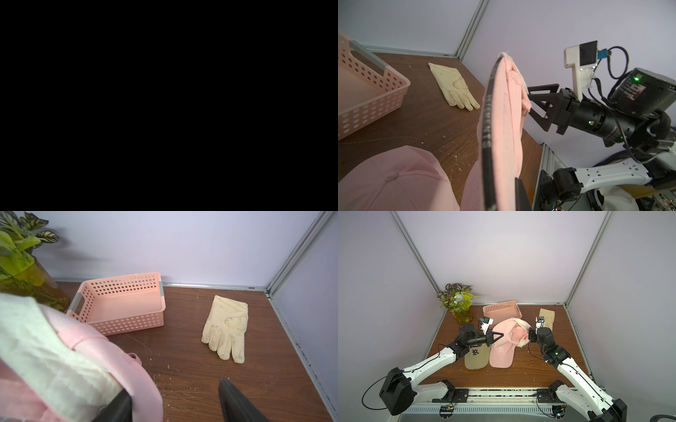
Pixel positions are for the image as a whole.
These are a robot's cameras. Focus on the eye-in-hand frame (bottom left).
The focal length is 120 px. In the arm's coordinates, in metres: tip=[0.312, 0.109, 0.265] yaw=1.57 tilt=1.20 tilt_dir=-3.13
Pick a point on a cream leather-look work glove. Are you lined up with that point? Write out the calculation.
Cream leather-look work glove: at (227, 327)
Where the gripper would land, going straight down: (176, 416)
Offset right in the picture ≈ 0.180 m
Offset up in the picture ≈ 0.234 m
Picture right, in the arm's axes = (cos(yaw), sin(yaw)) = (cos(1.57), sin(1.57)) = (0.001, 1.000)
Picture up, in the arm's axes = (-sin(yaw), cos(yaw)) = (-1.000, 0.001)
Move = offset right · picture right + offset up · picture up = 0.180 · (0.001, 1.000) + 0.234 · (-1.000, 0.001) = (-0.234, 0.180) m
Goal = tip + move = (0.312, 0.109) + (-0.234, 0.180) = (0.078, 0.289) m
Length of the move = √((-0.234)² + 0.180²) = 0.295 m
Lined up (within 0.02 m)? 0.295 ≥ 0.02, so no
